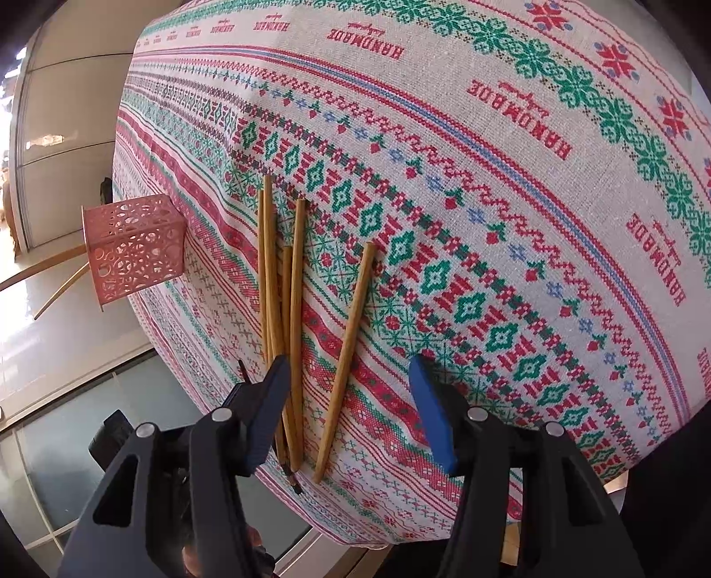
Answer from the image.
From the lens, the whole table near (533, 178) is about 69 mm away.
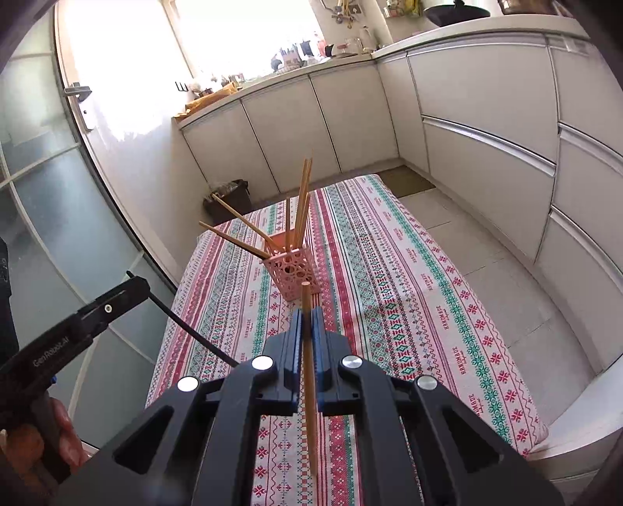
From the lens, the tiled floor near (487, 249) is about 708 mm away.
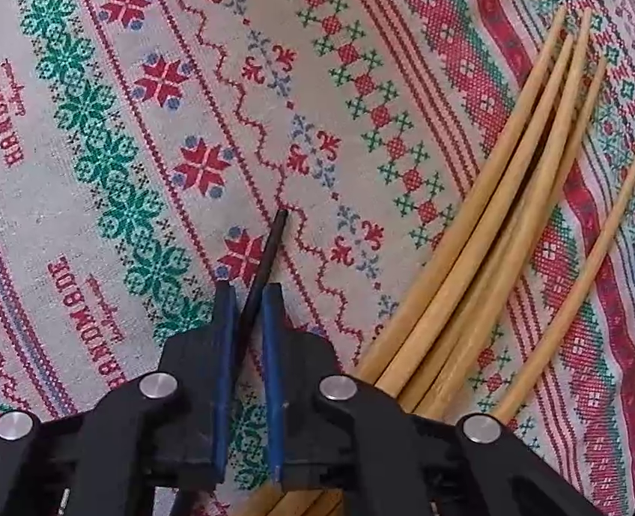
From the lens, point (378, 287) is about 150 mm away.
